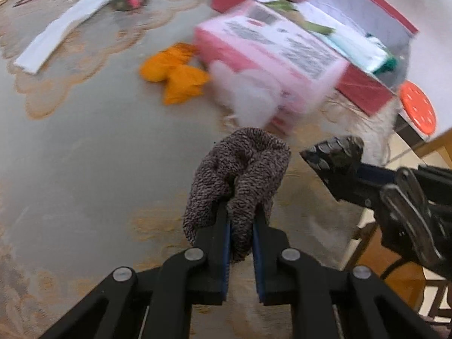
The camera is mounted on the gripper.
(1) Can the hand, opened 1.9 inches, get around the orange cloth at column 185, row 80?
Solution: Yes.
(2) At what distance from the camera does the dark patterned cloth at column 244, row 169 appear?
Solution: 5 inches.
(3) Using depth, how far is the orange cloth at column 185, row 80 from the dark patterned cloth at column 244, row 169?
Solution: 5 inches.
